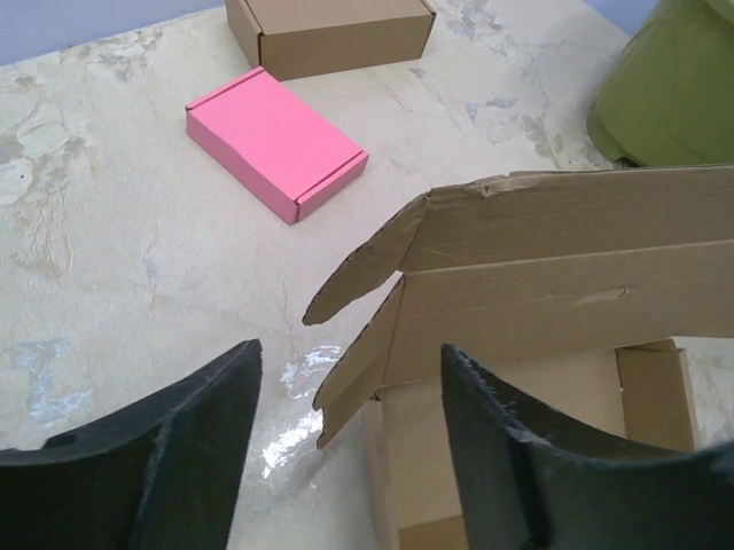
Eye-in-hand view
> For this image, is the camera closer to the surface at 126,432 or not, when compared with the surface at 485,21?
yes
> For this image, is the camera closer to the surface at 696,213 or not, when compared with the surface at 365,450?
yes
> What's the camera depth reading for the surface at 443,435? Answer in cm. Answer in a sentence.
By my estimate, the surface at 443,435 is 28.9cm from the camera.
